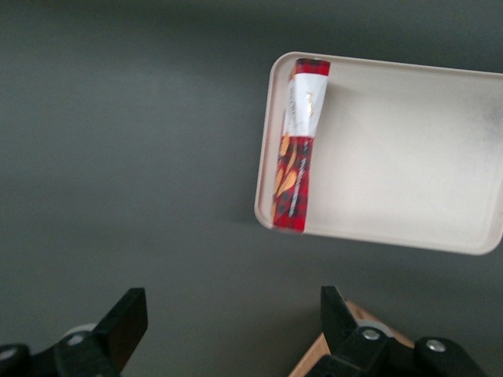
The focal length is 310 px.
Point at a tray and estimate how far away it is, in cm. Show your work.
Position in the image: (407, 161)
Opposite edges: (376, 241), (395, 63)
Size in pixels = √((395 − 376)² + (241 − 63)²) = 179 px
Actual size ≈ 26.8 cm
Distance from the camera = focal length × actual size ÷ size in pixels = 310 × 26.8 ÷ 179 = 46.4 cm
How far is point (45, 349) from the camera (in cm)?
55.6
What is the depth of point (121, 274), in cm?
52.2
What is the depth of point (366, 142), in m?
0.458
